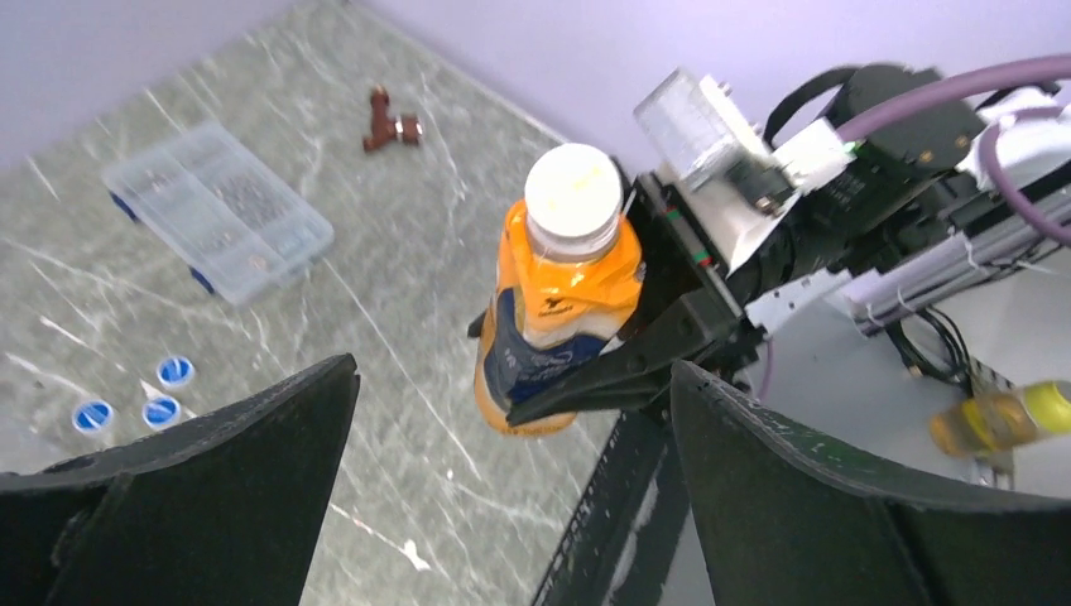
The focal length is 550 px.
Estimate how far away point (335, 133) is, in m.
0.724
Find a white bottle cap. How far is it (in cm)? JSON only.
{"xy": [574, 192], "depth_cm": 16.8}
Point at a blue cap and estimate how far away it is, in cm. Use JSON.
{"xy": [176, 371], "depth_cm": 52.0}
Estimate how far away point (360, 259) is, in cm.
64.9
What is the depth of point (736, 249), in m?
0.223
